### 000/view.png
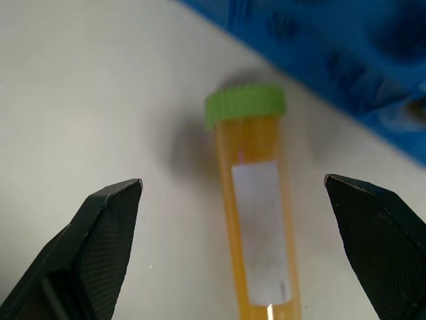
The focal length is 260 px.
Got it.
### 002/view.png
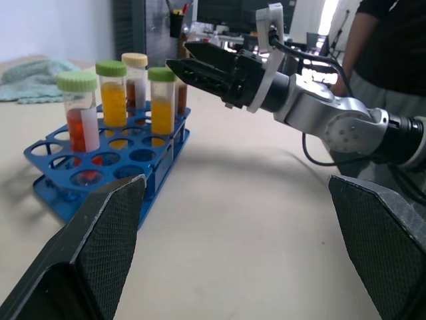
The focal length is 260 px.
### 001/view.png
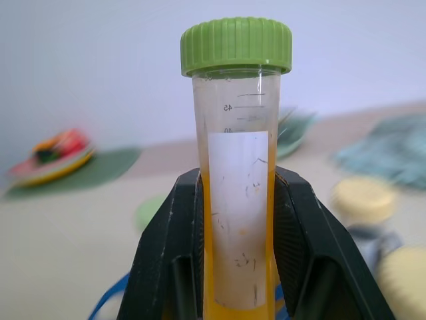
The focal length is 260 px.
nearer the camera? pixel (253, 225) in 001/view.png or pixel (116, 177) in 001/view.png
pixel (253, 225) in 001/view.png
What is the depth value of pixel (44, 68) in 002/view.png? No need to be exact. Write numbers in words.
fifty-four centimetres
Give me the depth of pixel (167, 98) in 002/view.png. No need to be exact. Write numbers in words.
thirty centimetres
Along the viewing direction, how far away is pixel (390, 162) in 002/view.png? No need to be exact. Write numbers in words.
thirty centimetres
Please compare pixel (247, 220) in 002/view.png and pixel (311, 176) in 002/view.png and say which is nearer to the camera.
pixel (247, 220) in 002/view.png
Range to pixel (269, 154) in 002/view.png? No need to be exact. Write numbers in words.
forty-one centimetres
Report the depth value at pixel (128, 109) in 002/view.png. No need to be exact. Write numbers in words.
thirty-eight centimetres
